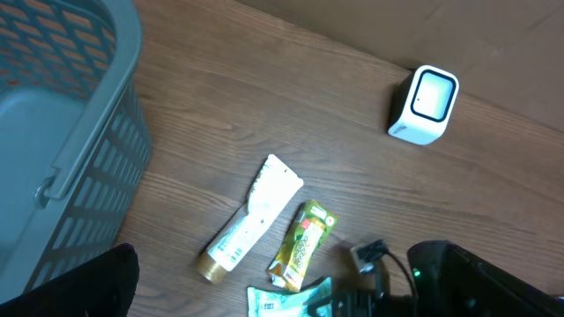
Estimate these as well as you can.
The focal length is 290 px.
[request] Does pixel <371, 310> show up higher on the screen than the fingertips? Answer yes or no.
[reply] no
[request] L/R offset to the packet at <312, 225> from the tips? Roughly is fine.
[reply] 4cm right
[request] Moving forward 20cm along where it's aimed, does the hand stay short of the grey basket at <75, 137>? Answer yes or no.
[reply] no
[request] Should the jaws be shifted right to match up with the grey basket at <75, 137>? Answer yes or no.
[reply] no
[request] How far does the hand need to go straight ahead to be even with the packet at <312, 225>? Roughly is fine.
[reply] ~28cm
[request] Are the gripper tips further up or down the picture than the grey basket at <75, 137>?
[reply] down
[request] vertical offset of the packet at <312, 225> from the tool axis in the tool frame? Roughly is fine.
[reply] 21cm down
